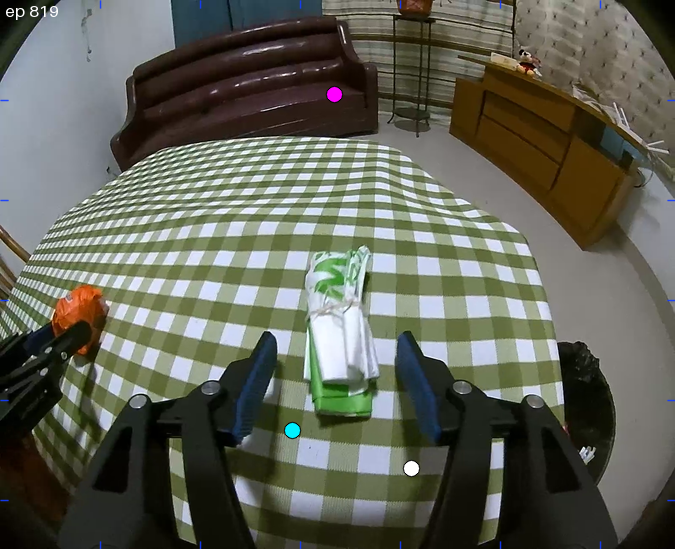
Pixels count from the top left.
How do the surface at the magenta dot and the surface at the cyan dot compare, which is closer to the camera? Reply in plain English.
The surface at the cyan dot, I think.
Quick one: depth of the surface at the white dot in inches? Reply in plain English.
3.4 in from the camera.
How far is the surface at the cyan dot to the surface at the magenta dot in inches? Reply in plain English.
They're about 67.8 in apart.
